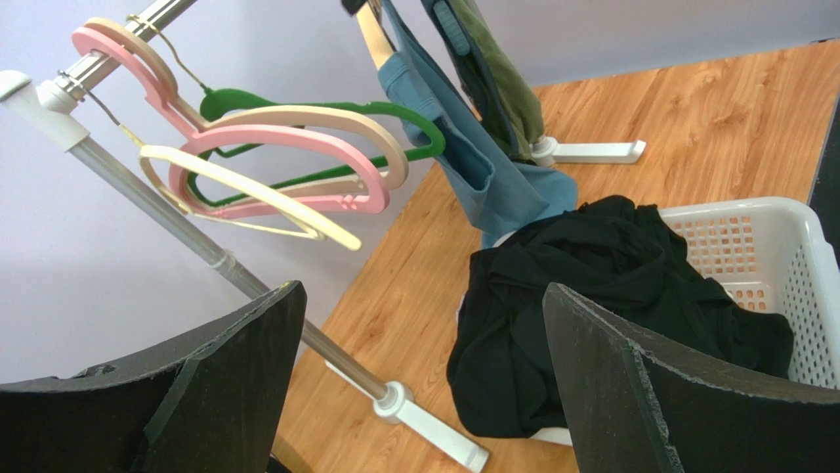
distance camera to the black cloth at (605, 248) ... 0.450 m
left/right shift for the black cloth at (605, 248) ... 0.189 m right
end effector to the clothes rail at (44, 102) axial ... 0.214 m
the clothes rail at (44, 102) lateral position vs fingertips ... 0.303 m left
